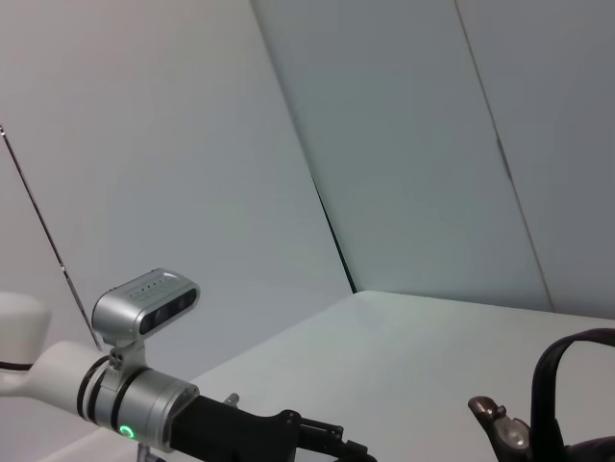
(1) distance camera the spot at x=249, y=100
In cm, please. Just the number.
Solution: 92.9
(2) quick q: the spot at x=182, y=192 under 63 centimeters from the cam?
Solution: No.
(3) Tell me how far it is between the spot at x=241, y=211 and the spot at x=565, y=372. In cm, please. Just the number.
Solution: 54.2
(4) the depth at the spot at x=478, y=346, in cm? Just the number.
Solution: 64.2
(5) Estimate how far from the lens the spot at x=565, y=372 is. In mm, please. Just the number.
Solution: 529
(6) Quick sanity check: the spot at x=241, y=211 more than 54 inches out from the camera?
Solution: No.
